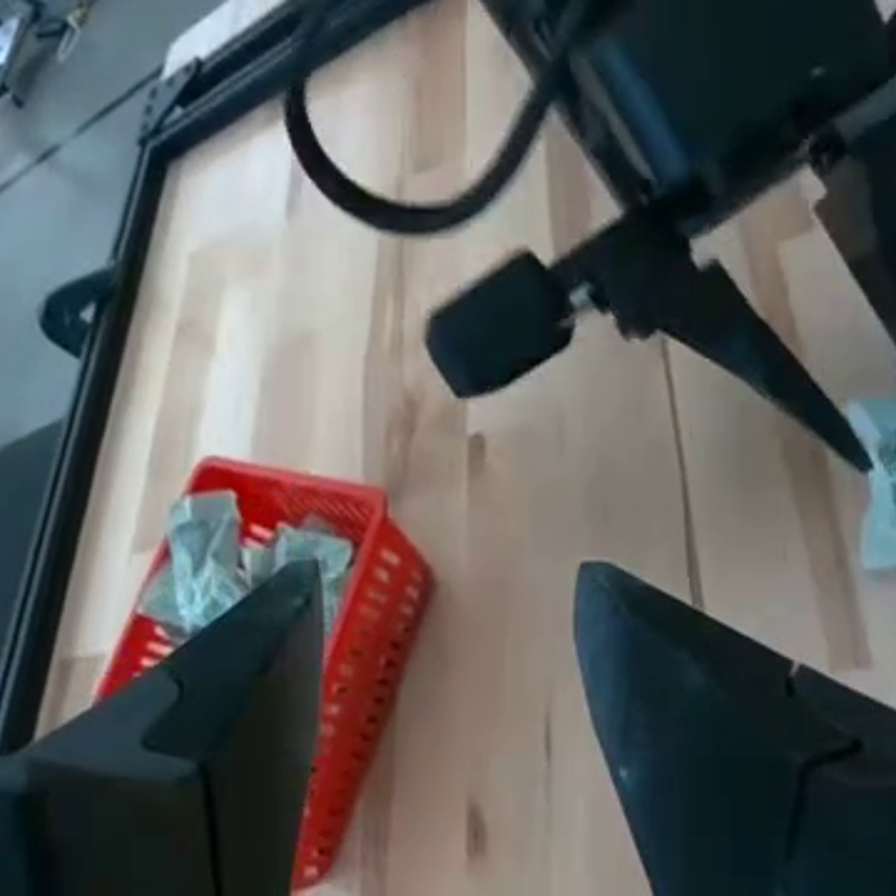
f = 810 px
Question: what sideways move puts the gripper in line with the red latticed basket at column 284, row 496?
[A] right by 0.049 m
[B] left by 0.049 m
Answer: [B]

Question: How far is the red latticed basket at column 284, row 496 beyond where the jaws currently end, along the gripper axis?
[A] 0.094 m
[B] 0.207 m
[C] 0.140 m
[D] 0.063 m
Answer: [B]

